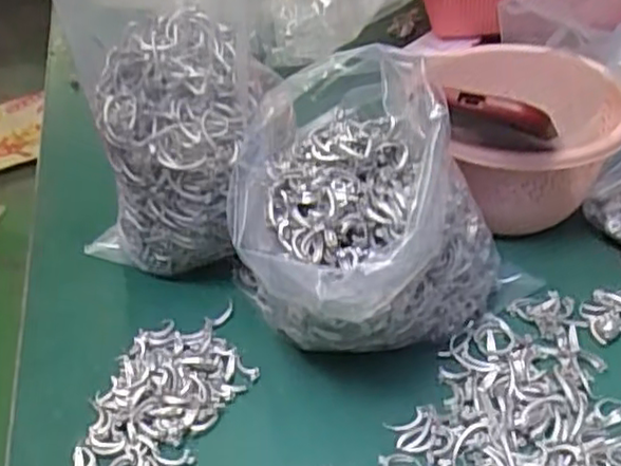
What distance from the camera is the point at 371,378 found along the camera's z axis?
1.388 feet

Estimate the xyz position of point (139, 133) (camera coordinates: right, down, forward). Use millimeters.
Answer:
(-99, -58, 412)

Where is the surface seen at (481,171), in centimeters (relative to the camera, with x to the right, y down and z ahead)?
(10.4, -3.7, 44.9)

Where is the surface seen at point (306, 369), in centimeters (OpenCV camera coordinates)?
(-0.3, 8.2, 43.5)

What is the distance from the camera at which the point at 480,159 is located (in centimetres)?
44.0

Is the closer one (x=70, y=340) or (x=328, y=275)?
(x=328, y=275)

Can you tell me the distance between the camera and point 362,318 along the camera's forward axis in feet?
1.164

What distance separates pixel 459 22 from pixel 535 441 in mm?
454

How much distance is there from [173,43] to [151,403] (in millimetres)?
209

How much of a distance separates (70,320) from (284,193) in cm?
19.1

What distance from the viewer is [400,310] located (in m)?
0.370

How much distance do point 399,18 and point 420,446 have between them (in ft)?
1.534

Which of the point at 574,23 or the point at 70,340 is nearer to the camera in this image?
the point at 70,340

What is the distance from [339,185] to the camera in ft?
1.191

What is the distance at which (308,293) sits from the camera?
0.345 meters

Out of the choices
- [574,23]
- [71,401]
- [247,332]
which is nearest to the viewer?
[71,401]

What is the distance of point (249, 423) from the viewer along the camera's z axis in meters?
0.405

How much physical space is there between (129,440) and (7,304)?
1260 mm

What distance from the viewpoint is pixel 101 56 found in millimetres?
412

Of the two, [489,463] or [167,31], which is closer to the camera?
[489,463]

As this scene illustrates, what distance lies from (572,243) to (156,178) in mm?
281

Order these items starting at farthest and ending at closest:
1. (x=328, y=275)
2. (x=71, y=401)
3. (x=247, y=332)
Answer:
(x=247, y=332) > (x=71, y=401) > (x=328, y=275)

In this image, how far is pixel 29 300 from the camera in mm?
479
